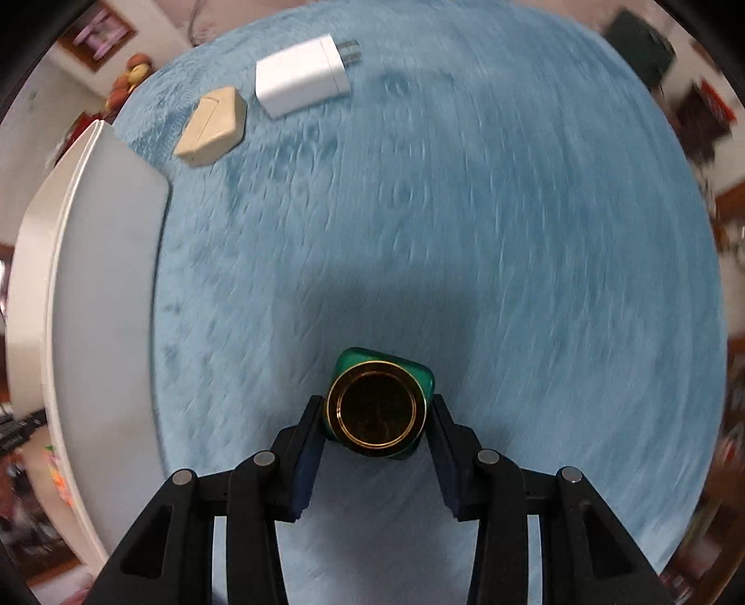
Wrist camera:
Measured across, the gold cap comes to 1.3 inches.
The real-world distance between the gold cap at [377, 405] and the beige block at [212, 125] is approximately 7.8 inches.
